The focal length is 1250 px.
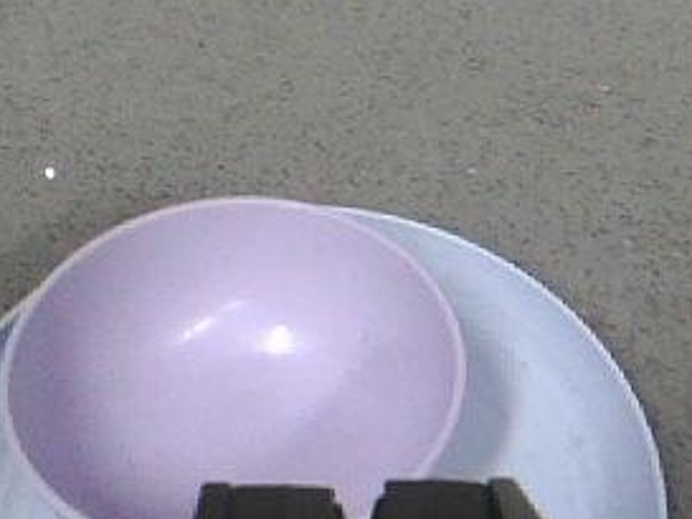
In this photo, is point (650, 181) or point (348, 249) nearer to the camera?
point (348, 249)

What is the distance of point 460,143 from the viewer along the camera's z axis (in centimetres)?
51.7

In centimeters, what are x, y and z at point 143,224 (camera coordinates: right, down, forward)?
(-6.3, -1.1, 39.6)

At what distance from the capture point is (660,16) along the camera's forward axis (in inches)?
22.87

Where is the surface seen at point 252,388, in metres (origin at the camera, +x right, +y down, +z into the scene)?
(-0.030, 0.042, 0.412)

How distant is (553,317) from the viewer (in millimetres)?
416

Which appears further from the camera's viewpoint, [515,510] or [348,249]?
[348,249]

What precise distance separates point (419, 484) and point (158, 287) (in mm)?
297

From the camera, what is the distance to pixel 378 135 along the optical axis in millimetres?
520

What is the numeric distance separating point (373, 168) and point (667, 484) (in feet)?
0.57

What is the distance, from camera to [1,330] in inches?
15.99

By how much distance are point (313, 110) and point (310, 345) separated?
14.6 centimetres

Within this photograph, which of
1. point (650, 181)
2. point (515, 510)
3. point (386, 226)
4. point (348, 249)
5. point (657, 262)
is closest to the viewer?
point (515, 510)

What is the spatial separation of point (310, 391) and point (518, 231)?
11.8 centimetres

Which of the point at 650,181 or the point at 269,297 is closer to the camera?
the point at 269,297

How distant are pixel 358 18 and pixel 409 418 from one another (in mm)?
252

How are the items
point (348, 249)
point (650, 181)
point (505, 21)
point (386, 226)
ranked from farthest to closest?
1. point (505, 21)
2. point (650, 181)
3. point (386, 226)
4. point (348, 249)

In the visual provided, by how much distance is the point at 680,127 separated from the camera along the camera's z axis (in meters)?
0.53

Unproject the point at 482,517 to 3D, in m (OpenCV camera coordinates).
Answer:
(0.012, 0.023, 0.113)

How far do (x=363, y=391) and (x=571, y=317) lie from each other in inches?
2.85

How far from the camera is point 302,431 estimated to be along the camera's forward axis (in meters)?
0.40

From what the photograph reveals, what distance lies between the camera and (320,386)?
0.41m

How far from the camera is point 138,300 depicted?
0.41 m
